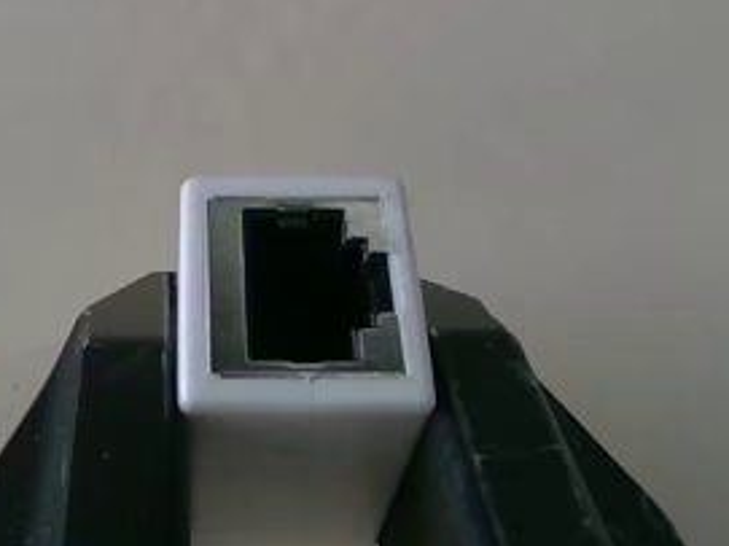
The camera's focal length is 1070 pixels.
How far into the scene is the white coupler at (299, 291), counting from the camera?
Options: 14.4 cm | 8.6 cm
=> 8.6 cm
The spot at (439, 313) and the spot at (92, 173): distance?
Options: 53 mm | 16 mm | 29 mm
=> 53 mm
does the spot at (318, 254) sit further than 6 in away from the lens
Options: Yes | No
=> No
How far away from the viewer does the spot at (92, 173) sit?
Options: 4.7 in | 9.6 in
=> 4.7 in
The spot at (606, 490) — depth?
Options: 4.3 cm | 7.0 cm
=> 7.0 cm
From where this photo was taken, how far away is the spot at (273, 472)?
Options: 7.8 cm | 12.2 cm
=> 7.8 cm
